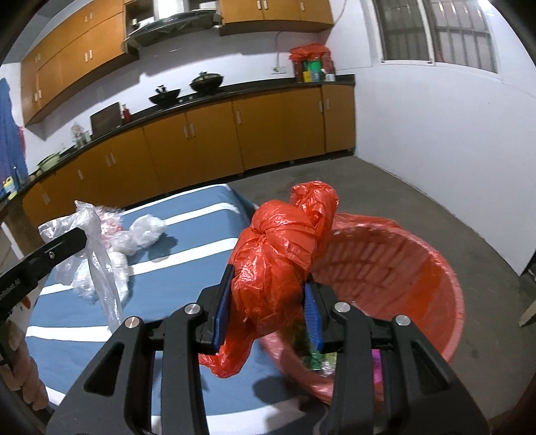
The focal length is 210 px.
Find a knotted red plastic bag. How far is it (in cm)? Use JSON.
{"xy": [274, 254], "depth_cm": 9.7}
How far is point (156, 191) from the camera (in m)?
1.655
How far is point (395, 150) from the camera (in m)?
1.416
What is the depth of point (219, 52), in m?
1.586
